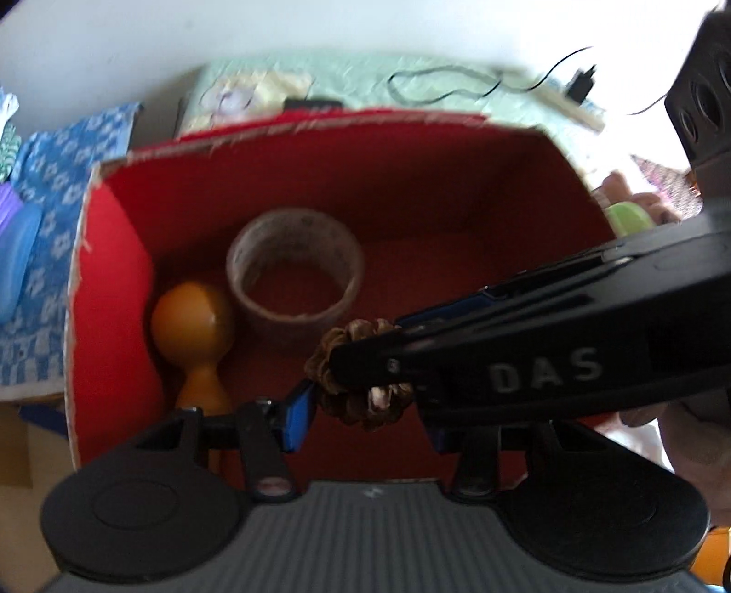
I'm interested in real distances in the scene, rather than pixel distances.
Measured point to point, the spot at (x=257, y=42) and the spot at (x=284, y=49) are 4.6 centimetres apart.
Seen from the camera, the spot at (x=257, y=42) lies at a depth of 40.3 centimetres.
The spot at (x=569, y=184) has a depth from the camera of 19.2 centimetres.
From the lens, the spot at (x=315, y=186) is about 20.3 centimetres away.
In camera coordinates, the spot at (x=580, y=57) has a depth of 48.1 centimetres.
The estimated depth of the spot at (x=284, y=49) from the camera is 42.9 centimetres.
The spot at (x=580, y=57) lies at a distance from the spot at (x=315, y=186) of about 71.2 centimetres.
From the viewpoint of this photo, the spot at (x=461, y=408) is 6.2 centimetres away.
